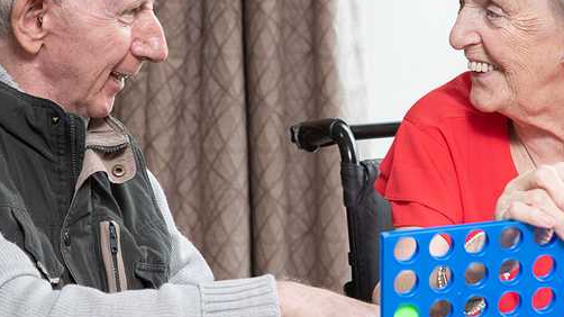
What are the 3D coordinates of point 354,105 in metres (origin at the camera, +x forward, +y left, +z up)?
(3.00, -0.16, 0.12)

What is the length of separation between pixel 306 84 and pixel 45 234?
1.36 m

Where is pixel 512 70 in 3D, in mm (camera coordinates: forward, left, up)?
(1894, -321, 123)

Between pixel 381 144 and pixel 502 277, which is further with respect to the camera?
pixel 381 144

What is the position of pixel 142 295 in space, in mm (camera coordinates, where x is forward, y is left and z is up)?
(1449, 145, -143)

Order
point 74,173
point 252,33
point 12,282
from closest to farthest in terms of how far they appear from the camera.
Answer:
point 12,282 → point 74,173 → point 252,33

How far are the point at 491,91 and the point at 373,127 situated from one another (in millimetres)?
478

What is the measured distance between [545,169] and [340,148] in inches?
31.2

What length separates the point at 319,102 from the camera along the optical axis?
2975 millimetres

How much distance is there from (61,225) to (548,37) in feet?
2.31

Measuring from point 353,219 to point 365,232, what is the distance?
31 millimetres

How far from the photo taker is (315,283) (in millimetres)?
3111

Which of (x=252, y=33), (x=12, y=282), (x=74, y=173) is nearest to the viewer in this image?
(x=12, y=282)

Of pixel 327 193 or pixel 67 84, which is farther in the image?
pixel 327 193

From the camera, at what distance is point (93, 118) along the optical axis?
1855 millimetres

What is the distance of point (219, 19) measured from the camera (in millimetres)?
2994

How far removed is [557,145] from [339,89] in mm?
1033

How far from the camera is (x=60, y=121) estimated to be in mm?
1728

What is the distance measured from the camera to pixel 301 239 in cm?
311

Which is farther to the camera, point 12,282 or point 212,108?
point 212,108

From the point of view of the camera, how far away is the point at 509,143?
6.50 ft

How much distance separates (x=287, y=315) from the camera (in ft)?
4.86

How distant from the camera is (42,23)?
1.74 m
